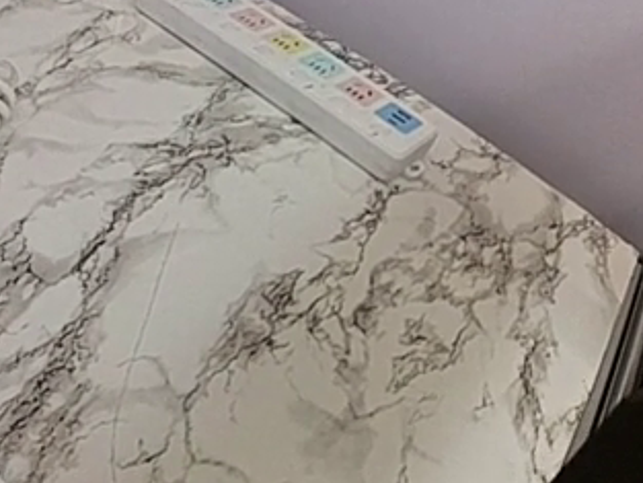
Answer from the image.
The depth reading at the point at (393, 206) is 21 inches.
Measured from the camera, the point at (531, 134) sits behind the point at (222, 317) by 11 inches.
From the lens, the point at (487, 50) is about 26 inches away.
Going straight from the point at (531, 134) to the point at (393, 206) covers 9 inches.
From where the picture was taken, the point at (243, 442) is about 14 inches away.
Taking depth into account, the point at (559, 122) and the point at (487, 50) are 4 inches apart.
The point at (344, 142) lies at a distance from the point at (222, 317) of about 8 inches.
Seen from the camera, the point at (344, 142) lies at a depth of 22 inches.
